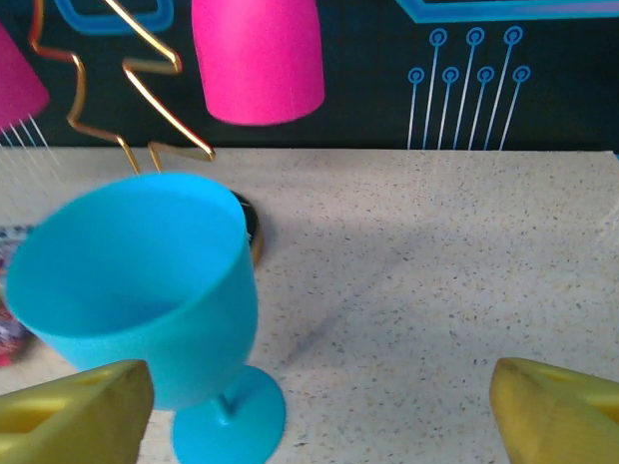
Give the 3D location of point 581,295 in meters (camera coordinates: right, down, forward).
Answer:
(0.214, 0.050, 0.302)

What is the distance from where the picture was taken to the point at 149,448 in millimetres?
245

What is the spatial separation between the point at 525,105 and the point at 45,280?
473 mm

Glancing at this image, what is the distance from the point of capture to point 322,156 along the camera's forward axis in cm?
47.7

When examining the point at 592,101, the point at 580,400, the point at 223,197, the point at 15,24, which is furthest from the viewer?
the point at 15,24

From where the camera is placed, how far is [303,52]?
0.756 ft

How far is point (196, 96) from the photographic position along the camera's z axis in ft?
1.565

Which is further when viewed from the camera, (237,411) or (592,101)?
(592,101)

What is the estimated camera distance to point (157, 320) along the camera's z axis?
0.377 ft

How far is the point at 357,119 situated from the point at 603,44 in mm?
255

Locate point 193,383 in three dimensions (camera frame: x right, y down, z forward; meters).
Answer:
(-0.043, 0.056, 0.143)

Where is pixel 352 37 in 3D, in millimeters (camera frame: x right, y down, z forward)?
(46, -205, 411)

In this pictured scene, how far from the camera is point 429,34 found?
0.399 meters

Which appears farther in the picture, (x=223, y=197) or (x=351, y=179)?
(x=351, y=179)

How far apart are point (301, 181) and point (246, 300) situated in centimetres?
30.8

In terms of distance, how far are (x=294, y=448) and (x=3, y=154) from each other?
57.1cm

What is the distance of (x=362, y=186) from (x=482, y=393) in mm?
241

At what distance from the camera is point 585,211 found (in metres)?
0.372

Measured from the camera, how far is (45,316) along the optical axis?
0.133 m

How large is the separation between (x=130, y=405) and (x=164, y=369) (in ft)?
0.151

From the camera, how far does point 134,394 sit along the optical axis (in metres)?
0.087

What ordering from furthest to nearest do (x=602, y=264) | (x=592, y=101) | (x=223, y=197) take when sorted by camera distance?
(x=592, y=101) > (x=602, y=264) > (x=223, y=197)

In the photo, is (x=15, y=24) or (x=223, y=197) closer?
(x=223, y=197)
